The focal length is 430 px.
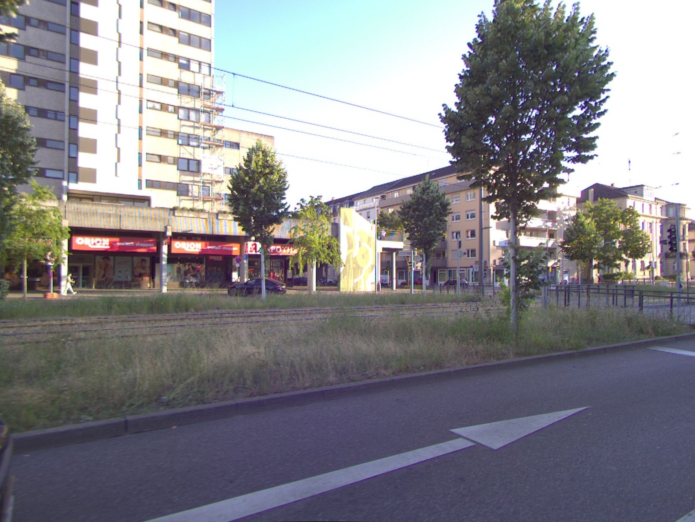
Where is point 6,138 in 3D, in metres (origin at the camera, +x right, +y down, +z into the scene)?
(-10.66, -3.67, 12.81)

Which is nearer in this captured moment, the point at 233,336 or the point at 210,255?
the point at 233,336

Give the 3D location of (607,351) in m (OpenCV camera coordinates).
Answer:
(4.65, 1.57, 7.95)

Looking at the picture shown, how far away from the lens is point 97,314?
12364 mm

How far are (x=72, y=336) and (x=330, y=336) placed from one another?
464 centimetres

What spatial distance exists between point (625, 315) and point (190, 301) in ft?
43.5

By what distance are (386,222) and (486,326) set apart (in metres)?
48.4

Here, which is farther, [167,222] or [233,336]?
[167,222]

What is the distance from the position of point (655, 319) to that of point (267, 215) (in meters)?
14.4

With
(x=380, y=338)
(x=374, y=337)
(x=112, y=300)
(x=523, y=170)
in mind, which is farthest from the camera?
(x=112, y=300)

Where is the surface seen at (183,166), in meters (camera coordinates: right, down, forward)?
(-19.52, -10.83, 50.06)

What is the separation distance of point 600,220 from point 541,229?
36.6ft

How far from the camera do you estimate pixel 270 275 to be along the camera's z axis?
155 ft

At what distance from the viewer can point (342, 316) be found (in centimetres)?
808

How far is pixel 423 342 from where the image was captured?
688cm

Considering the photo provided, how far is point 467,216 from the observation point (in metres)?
64.7

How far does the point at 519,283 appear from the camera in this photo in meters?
9.25

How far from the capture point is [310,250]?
34.6 metres

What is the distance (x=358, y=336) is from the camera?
7347 millimetres

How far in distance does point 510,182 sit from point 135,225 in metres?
31.0

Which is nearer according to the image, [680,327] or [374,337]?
[374,337]

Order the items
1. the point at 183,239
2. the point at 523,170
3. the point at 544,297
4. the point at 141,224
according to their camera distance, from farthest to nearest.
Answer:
the point at 183,239 > the point at 141,224 > the point at 544,297 > the point at 523,170

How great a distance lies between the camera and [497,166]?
9.41 m
